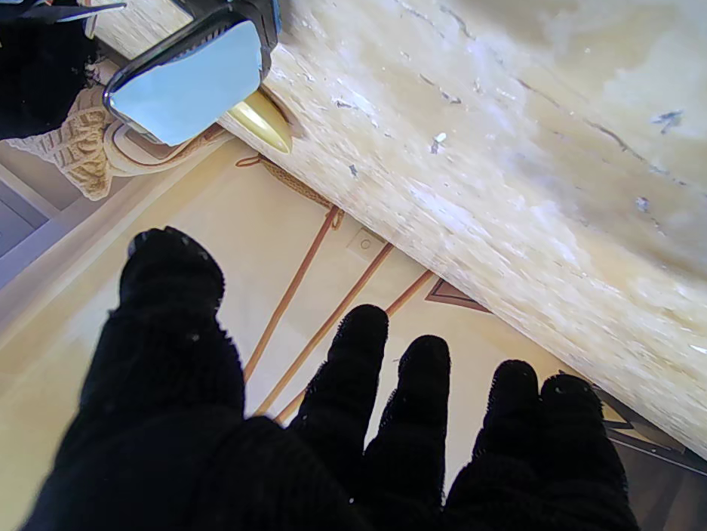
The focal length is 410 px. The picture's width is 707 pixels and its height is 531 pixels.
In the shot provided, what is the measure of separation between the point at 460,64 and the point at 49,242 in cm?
67.8

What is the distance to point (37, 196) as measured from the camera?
639mm

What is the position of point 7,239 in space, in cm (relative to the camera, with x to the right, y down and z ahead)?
(-49.1, -3.6, 61.6)

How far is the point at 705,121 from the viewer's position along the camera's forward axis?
0.091m

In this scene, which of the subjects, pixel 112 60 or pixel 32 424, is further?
pixel 112 60

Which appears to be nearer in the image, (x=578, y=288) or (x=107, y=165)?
(x=578, y=288)

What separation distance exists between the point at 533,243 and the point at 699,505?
1.673 ft

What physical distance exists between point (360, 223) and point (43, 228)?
0.461 metres

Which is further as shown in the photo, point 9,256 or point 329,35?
point 9,256

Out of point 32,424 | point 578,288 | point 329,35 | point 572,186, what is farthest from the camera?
point 32,424

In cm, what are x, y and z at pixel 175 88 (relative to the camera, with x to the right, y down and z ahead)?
(-6.9, -6.9, 16.6)

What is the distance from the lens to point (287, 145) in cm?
34.8

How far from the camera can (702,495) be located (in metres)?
0.469

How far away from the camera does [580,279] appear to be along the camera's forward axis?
0.224 meters

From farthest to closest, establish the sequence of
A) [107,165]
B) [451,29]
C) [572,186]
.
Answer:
1. [107,165]
2. [572,186]
3. [451,29]

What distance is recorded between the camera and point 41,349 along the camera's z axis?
579 mm

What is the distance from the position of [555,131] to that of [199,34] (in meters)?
0.129

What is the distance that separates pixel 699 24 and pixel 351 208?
0.464 meters

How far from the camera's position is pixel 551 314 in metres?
0.331

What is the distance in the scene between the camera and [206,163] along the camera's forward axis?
2.225 feet

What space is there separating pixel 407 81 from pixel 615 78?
0.086m

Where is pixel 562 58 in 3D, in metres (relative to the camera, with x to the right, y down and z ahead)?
(0.055, -0.054, 0.105)

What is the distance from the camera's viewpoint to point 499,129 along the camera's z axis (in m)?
0.152
